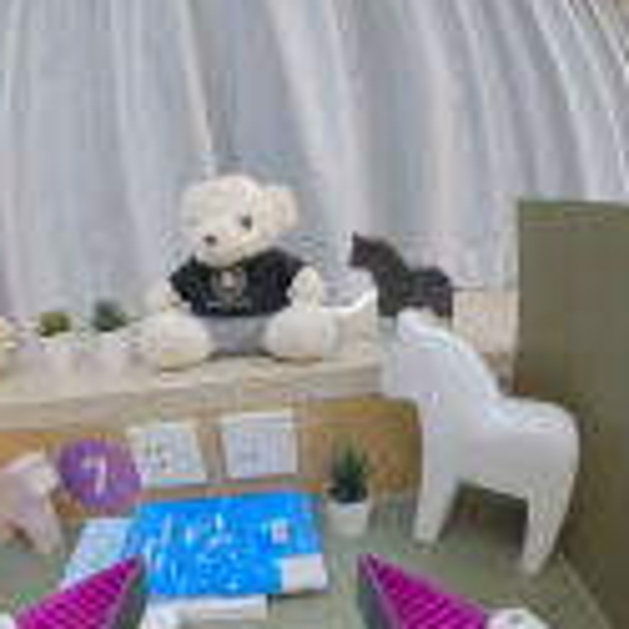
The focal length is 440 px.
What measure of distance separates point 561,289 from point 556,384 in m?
0.11

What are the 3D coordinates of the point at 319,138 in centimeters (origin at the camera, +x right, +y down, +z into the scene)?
(2.0, -34.6, 81.4)

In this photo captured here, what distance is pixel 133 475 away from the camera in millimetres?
507

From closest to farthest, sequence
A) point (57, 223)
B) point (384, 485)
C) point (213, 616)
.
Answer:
point (213, 616) → point (384, 485) → point (57, 223)

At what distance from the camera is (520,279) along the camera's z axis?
516 millimetres

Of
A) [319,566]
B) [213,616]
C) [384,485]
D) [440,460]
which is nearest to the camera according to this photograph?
[213,616]

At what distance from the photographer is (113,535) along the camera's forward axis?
46.9 centimetres

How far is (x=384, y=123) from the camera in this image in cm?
92.7

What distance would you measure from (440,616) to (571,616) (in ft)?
1.29

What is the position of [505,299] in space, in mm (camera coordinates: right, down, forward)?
(423, -48, 908)

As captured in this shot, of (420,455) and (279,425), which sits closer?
(279,425)

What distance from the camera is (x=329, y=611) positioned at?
374mm

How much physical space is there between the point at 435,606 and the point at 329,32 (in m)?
0.97

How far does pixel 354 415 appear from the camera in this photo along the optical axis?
531 millimetres

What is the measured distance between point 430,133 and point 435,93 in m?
0.10

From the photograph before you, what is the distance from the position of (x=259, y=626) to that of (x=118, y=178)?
2.955ft

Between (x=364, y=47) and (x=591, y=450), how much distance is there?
92.0cm

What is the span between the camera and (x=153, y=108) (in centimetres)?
80.1

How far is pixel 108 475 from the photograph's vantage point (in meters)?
0.50

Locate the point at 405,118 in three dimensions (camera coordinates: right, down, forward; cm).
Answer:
(21.7, -45.0, 91.5)

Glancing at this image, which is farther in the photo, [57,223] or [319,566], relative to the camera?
[57,223]

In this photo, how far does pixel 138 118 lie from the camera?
2.600 feet

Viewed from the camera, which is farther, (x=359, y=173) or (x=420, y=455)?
(x=359, y=173)
